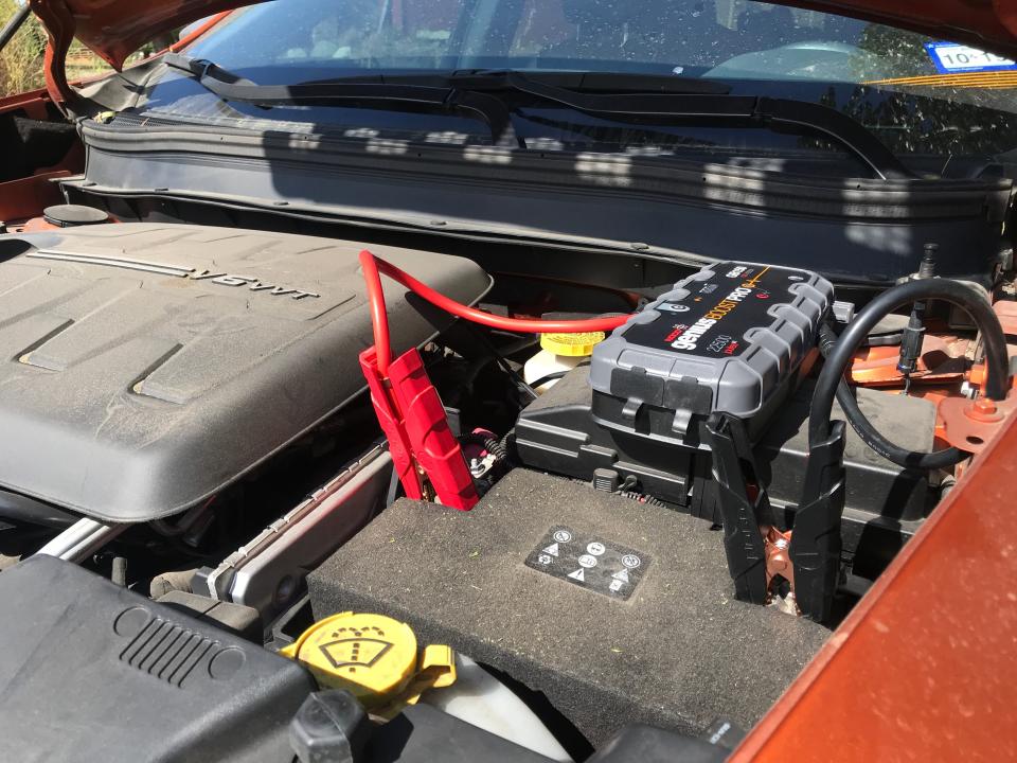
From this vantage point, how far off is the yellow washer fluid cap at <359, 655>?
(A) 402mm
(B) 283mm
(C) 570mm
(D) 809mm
C
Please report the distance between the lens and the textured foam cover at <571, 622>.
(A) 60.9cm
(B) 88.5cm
A
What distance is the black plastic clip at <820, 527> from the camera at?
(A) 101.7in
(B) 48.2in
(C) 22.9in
C
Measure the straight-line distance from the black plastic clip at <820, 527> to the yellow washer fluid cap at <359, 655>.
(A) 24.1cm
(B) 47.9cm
A
